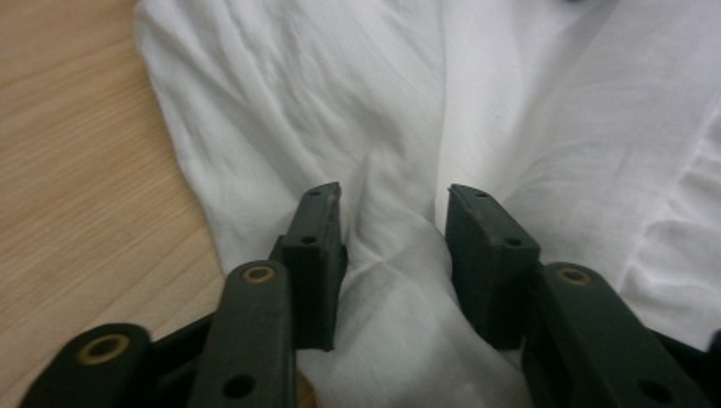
Please estimate how far point (381,99) lies from the wooden table at (77,170). Use inches. Format: JSON
Answer: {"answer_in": 4.1}
What's the distance from my viewpoint to point (19,172) (inches)? Format: JSON
Answer: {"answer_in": 4.6}
Which of the two, point (327,237) or the wooden table at (77,170), is further from the camera? Format: JSON
Answer: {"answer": "wooden table at (77,170)"}
Could you work out the distance between point (567,274) and point (189,87) (inches)? Format: JSON
Answer: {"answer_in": 5.0}
Now find how far point (19,172) is from point (327,237). Use inches. Format: JSON
Answer: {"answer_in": 4.4}
I need the actual distance from point (75,271) to point (174,281), not the on-screen one. Use inches. Format: JSON
Answer: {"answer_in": 1.1}
Estimate depth: point (75,271). Use inches. Format: JSON
Answer: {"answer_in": 4.2}
Report the depth value at point (567,274). Use inches. Format: JSON
Answer: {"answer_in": 2.7}
